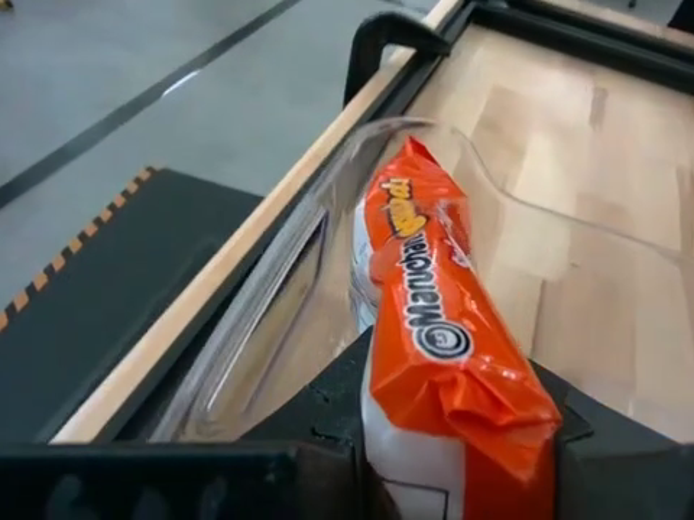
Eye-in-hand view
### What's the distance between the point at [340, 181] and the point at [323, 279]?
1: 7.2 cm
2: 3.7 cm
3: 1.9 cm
1

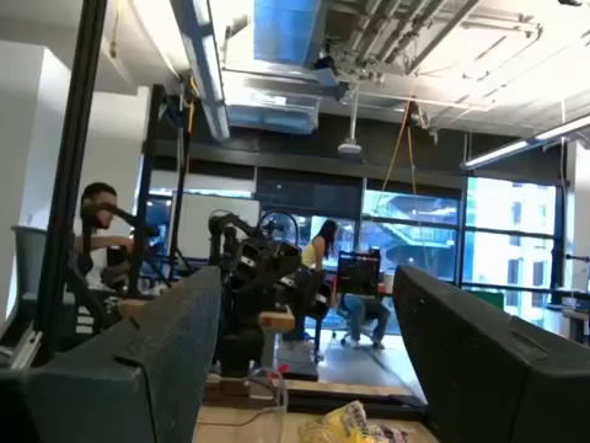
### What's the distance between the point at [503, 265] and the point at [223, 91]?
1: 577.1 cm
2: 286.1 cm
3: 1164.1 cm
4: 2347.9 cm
2

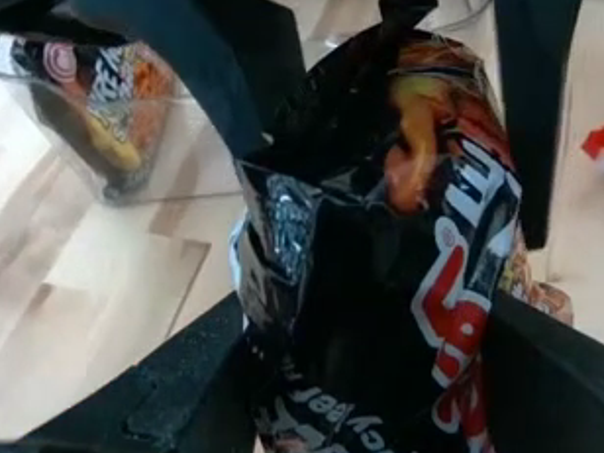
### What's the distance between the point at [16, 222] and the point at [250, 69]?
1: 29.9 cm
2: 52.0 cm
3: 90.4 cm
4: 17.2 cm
1

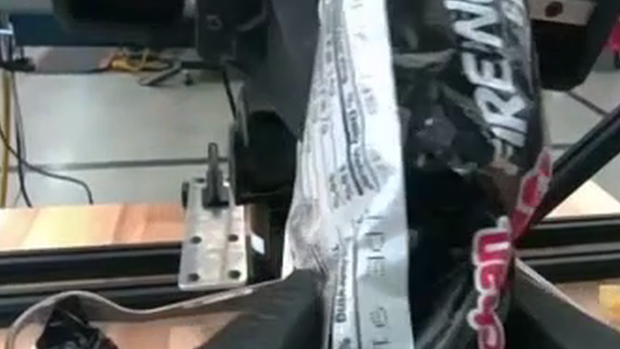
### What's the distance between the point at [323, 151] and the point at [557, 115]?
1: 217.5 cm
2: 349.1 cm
2

